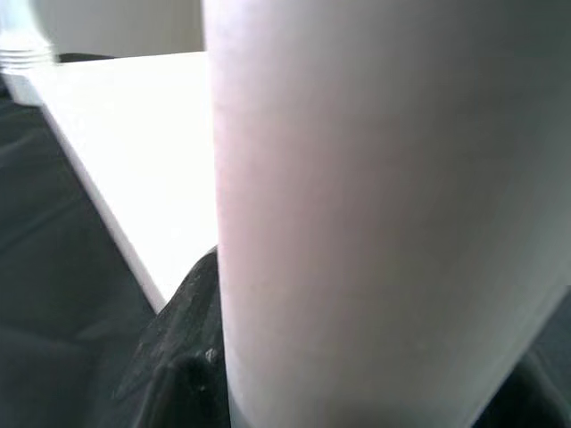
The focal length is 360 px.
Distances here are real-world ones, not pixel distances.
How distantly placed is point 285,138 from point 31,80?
40.8 centimetres

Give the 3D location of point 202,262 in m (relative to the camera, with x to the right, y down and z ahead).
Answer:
(-0.018, 0.011, 0.077)

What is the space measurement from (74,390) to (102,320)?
34 millimetres

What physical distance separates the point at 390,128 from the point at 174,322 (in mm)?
47

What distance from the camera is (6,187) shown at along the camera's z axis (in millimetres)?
251

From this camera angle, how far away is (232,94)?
2.18 inches

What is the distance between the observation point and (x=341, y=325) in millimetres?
58

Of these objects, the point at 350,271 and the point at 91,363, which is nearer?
the point at 350,271

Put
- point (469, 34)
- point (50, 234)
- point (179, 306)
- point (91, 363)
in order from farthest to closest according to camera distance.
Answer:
point (50, 234) → point (91, 363) → point (179, 306) → point (469, 34)

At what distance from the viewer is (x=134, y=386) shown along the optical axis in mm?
55

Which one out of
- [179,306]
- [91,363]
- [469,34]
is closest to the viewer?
[469,34]

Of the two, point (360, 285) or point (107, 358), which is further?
point (107, 358)

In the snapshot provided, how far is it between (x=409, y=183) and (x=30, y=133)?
374 mm

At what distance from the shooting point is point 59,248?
0.20 metres

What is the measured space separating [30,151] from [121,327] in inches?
8.42

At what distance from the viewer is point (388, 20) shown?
39 millimetres

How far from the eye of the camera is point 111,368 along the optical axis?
0.488 ft

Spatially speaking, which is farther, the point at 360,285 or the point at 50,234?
the point at 50,234

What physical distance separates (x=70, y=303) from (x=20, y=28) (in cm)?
31.3

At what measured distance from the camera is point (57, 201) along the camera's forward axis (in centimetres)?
24.2

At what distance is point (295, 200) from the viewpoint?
0.05 metres

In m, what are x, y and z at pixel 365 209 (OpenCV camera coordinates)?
(0.011, 0.000, 0.049)

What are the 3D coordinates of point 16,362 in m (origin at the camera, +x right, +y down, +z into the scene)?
(-0.112, 0.063, 0.148)
